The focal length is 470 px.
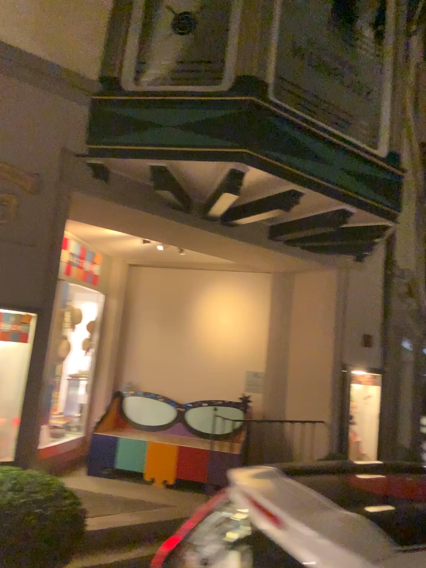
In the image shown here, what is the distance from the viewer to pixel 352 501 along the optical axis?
130cm

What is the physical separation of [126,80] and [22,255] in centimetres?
152

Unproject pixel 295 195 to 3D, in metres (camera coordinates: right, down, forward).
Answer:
(0.64, -0.63, 3.62)

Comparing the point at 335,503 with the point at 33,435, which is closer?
the point at 335,503

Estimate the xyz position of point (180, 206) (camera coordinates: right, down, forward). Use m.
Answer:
(-0.27, -0.59, 3.87)

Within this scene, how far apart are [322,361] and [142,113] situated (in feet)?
10.0

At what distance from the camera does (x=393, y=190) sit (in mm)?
4066

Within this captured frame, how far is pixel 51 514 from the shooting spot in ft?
7.79

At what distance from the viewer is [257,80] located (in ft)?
10.8

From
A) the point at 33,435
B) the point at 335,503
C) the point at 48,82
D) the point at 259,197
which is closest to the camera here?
the point at 335,503

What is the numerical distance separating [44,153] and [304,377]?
132 inches

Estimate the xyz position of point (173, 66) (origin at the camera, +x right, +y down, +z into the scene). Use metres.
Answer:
(-0.29, -1.57, 3.50)

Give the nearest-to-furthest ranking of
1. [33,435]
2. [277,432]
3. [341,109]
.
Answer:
[33,435] → [341,109] → [277,432]

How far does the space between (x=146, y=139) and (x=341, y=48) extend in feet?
6.42

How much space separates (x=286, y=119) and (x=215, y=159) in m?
0.66

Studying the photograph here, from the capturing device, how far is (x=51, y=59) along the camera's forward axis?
3262 millimetres

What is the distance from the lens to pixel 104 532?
3727mm

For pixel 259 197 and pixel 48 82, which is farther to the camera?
pixel 259 197

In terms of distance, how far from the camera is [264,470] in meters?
1.61

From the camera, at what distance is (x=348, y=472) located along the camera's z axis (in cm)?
159

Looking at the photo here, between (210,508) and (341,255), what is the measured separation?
139 inches

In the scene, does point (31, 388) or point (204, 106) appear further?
point (204, 106)

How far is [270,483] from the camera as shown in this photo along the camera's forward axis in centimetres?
143
